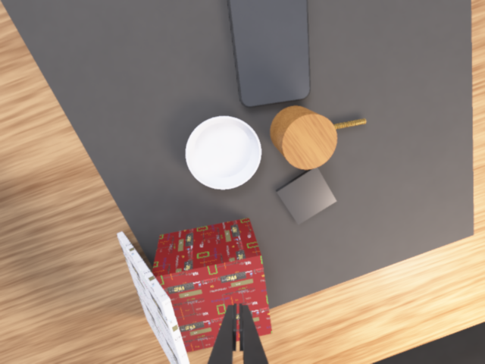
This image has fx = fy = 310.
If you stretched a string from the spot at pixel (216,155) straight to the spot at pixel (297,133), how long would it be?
3.6 inches.
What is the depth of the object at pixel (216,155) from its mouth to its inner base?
0.5 inches.
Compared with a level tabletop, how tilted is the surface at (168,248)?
90°.
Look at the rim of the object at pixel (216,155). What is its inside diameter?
2.9 inches.
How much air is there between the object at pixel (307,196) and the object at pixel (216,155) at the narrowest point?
1.6 inches.
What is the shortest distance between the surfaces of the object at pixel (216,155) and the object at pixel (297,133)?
0.6 inches.
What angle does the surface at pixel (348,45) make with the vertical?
90°.
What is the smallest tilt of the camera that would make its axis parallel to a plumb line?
23°.
